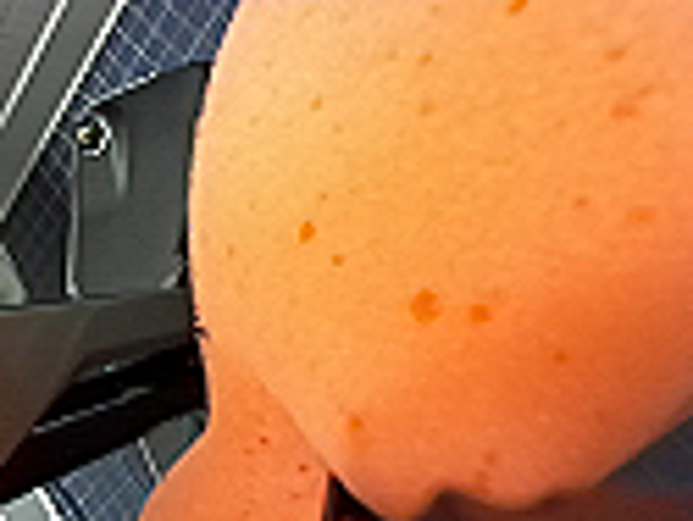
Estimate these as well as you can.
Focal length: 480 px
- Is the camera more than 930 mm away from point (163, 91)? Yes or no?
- no
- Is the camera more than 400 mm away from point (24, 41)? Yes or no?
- yes
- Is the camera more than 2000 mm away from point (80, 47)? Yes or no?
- no
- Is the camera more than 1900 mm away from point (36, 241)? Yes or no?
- no
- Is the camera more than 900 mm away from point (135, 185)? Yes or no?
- no
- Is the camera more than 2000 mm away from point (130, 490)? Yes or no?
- no
